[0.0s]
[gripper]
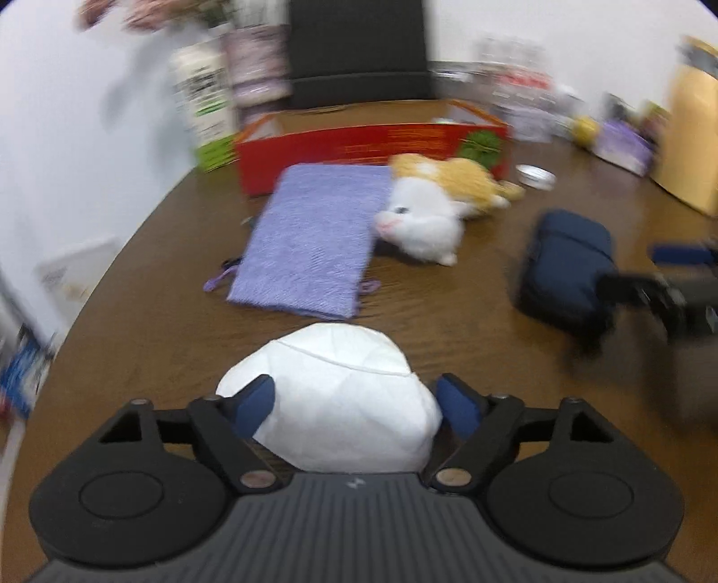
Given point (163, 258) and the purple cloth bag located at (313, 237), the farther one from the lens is point (163, 258).
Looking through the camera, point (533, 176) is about 34.3 cm away.
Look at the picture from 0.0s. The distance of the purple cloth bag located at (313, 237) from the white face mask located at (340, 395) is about 13.0 cm.
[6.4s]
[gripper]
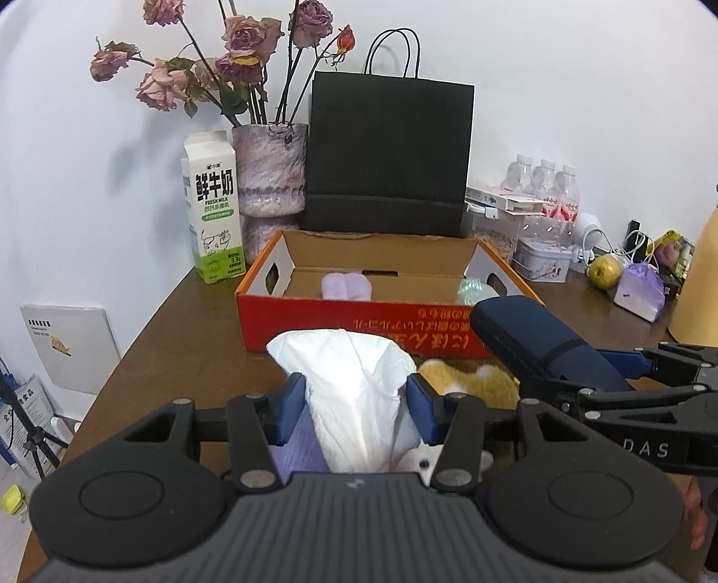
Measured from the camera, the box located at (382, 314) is 32.2 cm away.
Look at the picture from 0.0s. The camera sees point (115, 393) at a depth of 16.9 cm.
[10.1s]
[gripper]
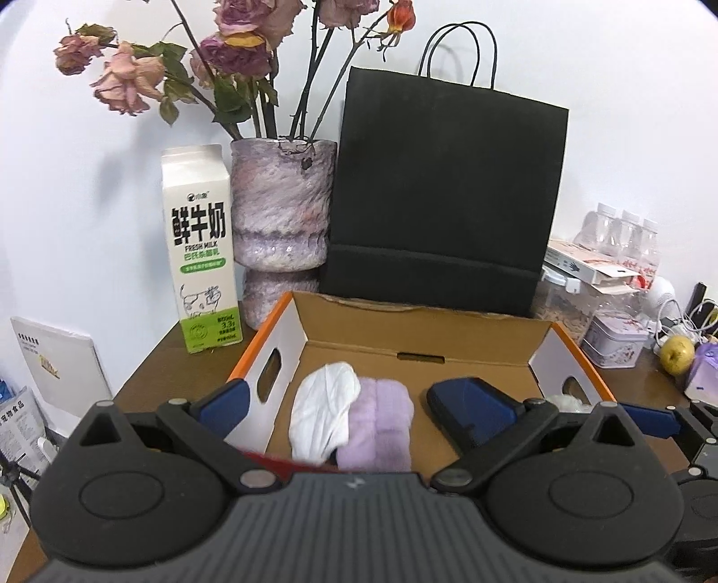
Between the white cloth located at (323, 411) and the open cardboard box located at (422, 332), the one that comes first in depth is the white cloth.
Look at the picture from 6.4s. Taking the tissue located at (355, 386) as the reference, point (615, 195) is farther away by 47.9 cm.
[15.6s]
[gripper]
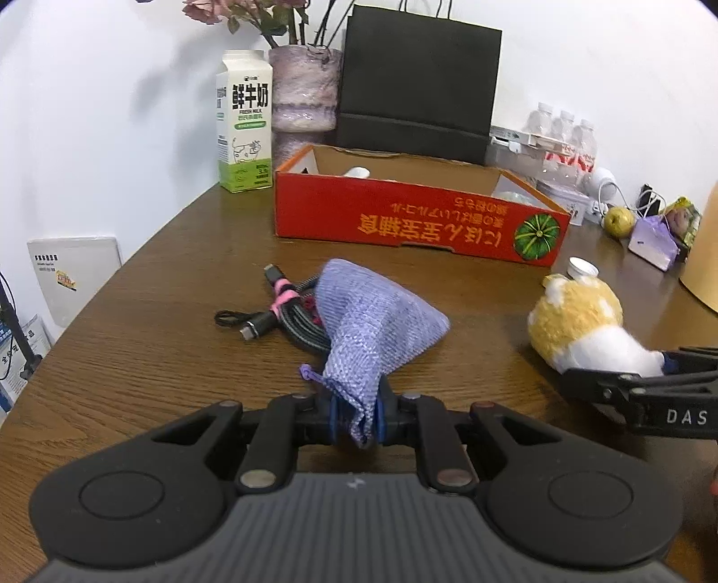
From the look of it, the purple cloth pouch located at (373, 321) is 14.2 cm from the camera.
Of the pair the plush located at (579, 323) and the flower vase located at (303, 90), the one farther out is the flower vase.
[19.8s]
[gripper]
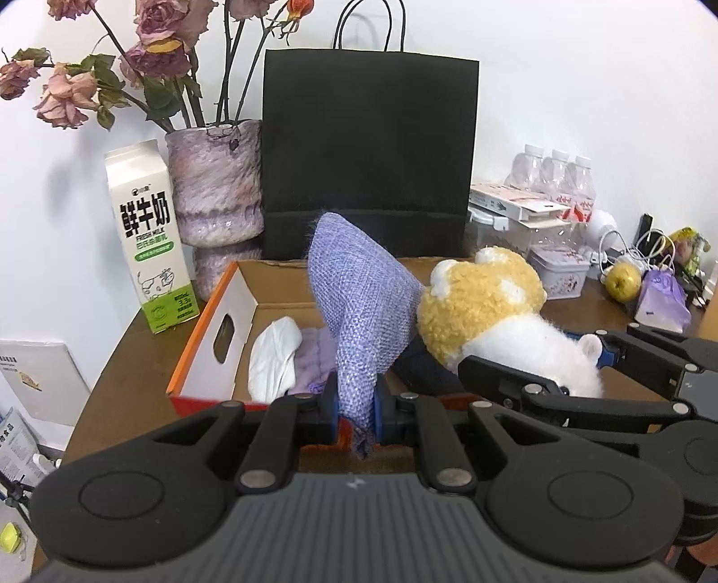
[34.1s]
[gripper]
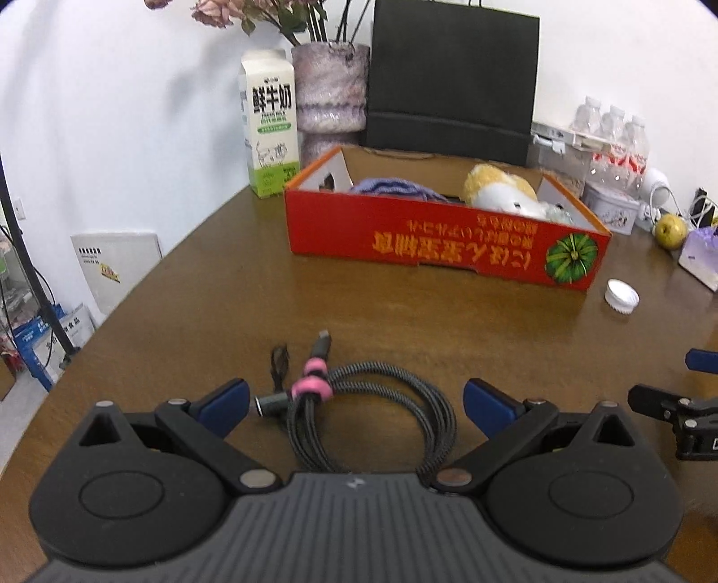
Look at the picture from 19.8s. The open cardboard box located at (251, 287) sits 41.3 cm from the camera.
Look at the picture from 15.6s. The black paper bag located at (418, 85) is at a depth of 45.1 cm.
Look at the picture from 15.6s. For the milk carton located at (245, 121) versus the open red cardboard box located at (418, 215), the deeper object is the milk carton.
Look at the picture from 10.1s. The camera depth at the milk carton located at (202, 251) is 32.5 cm.
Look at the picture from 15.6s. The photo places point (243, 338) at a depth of 21.1 cm.
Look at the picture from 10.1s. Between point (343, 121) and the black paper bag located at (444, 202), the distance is 13.8 cm.
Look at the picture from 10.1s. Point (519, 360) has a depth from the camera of 38.7 cm.
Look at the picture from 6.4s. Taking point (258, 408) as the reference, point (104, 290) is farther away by 56.3 cm.
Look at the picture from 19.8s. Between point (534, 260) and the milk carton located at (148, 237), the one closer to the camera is the milk carton located at (148, 237).
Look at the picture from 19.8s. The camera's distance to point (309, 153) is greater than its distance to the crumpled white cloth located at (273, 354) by 6.2 cm.
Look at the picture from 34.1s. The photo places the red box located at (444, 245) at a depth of 30.0 cm.
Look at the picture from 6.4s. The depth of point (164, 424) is 8.1 cm.
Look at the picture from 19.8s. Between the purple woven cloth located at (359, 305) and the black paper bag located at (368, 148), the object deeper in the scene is the black paper bag.
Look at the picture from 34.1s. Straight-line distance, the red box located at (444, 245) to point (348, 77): 31.2 cm.
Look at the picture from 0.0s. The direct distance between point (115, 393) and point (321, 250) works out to 17.2 cm.
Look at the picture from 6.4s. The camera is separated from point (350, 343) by 16.7 cm.
